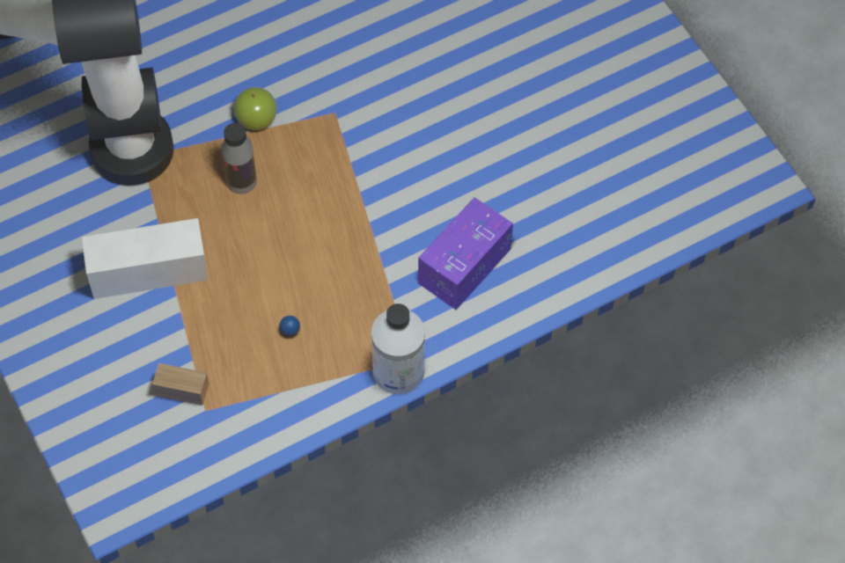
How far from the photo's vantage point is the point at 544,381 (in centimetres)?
331.4

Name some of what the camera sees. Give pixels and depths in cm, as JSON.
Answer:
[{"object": "block", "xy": [144, 259], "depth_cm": 258.4}, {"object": "box", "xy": [465, 253], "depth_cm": 258.9}]

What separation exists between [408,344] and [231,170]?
0.395 m

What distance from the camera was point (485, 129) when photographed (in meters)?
2.772

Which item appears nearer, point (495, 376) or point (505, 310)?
point (505, 310)

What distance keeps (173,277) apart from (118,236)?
94 mm

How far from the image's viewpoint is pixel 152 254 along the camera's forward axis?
258.7 cm

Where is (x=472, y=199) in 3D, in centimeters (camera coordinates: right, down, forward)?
(6.8, -11.2, 263.1)

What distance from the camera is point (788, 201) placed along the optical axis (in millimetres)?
2718

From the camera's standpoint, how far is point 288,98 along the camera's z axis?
9.173 ft

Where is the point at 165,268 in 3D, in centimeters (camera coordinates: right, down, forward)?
(-34.5, -1.7, 260.1)

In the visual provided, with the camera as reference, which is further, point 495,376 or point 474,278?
point 495,376

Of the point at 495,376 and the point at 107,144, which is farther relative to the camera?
the point at 495,376

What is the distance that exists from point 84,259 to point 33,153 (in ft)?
0.809

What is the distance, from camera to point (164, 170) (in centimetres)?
272.8

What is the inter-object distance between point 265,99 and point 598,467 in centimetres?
92.0

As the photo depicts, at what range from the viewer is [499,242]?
8.570 feet

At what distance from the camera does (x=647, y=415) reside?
3284mm
